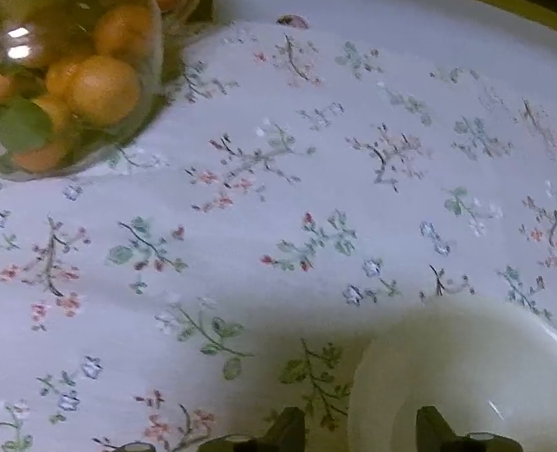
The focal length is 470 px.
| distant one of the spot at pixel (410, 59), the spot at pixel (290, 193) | the spot at pixel (410, 59) |
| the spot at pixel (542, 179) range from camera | 300 millimetres |
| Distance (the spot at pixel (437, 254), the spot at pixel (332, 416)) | 110 millimetres |
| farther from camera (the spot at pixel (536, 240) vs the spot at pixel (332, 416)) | the spot at pixel (536, 240) |
